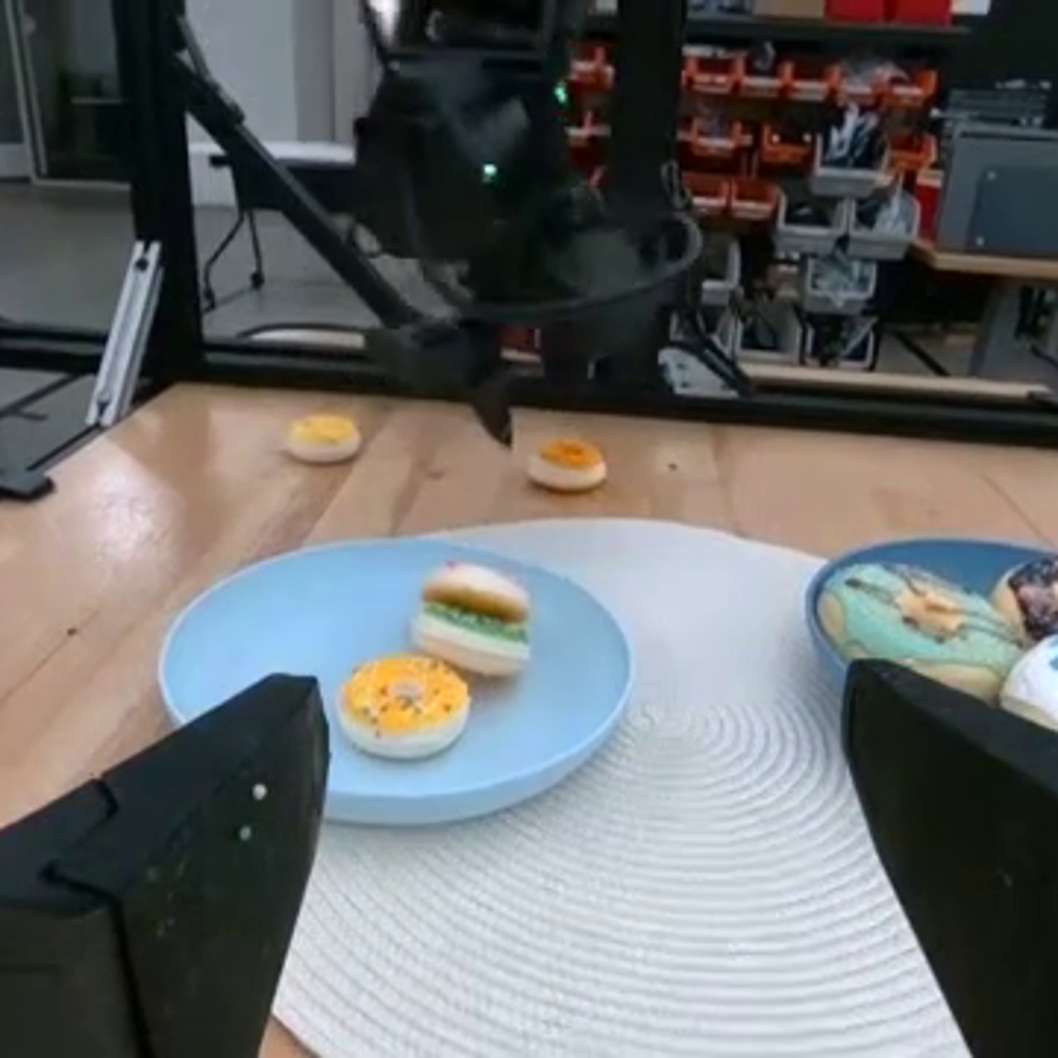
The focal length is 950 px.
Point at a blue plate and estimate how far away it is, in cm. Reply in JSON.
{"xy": [307, 615], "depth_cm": 42.2}
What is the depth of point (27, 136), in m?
4.584
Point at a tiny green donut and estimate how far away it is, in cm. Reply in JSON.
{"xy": [900, 615], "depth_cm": 37.3}
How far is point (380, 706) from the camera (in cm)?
34.3
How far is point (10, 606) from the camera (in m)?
0.438
